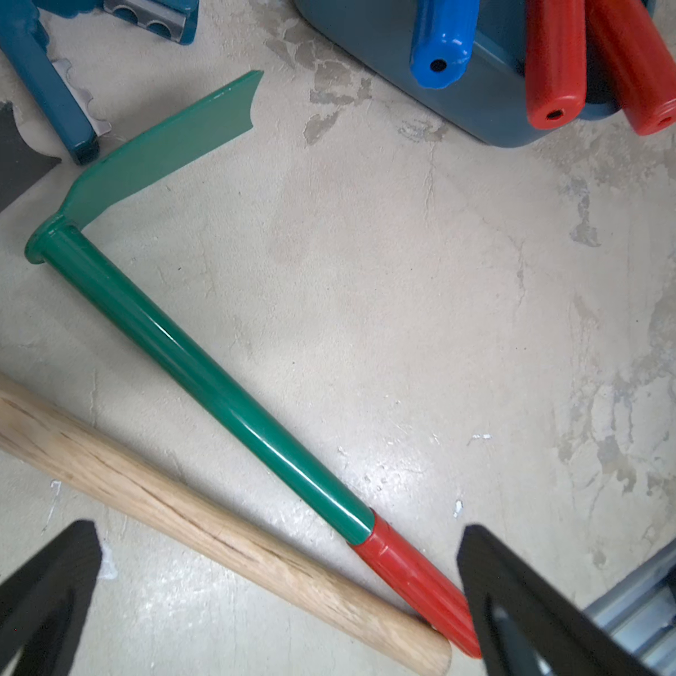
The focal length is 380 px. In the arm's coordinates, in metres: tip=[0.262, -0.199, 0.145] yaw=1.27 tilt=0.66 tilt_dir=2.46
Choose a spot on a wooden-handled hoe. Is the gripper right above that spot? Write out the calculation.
Wooden-handled hoe: pixel (87, 457)
Where the gripper would land: (222, 454)
Error right in the picture ≈ -0.067 m
Error up in the picture ≈ 0.006 m
Picture right, in the arm's axes = (cos(yaw), sin(yaw)) = (cos(1.27), sin(1.27)) = (0.296, 0.955)
Picture up, in the arm's axes = (-sin(yaw), cos(yaw)) = (-0.955, 0.296)
Move = error right × picture right + error up × picture up = -0.067 × (0.296, 0.955) + 0.006 × (-0.955, 0.296) = (-0.026, -0.062) m
Target = tip + move = (0.262, -0.199) + (-0.026, -0.062) = (0.236, -0.261) m
Length of the move = √((-0.026)² + (-0.062)²) = 0.067 m
Lined up (within 0.02 m)? 0.067 ≥ 0.02, so no
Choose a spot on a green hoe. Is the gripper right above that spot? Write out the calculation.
Green hoe: pixel (192, 375)
Where the gripper would land: (222, 454)
Error right in the picture ≈ -0.019 m
Error up in the picture ≈ 0.042 m
Picture right, in the arm's axes = (cos(yaw), sin(yaw)) = (cos(1.27), sin(1.27)) = (0.296, 0.955)
Picture up, in the arm's axes = (-sin(yaw), cos(yaw)) = (-0.955, 0.296)
Move = error right × picture right + error up × picture up = -0.019 × (0.296, 0.955) + 0.042 × (-0.955, 0.296) = (-0.046, -0.006) m
Target = tip + move = (0.262, -0.199) + (-0.046, -0.006) = (0.216, -0.205) m
Length of the move = √((-0.046)² + (-0.006)²) = 0.046 m
Lined up (within 0.02 m)? 0.046 ≥ 0.02, so no
